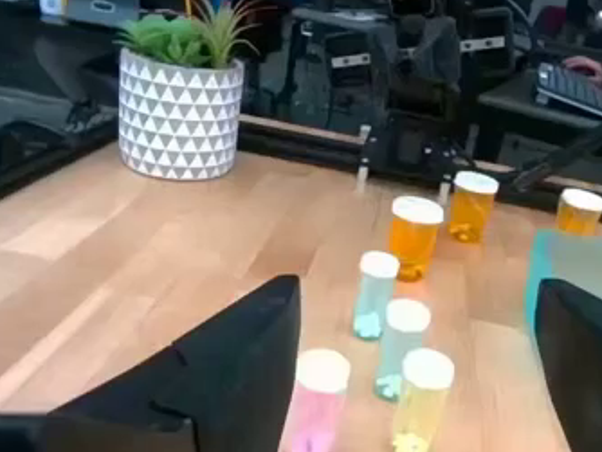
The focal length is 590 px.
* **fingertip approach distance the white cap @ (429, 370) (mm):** 166
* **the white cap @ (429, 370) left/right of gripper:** right
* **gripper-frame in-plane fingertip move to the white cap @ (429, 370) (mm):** right by 22, down by 133
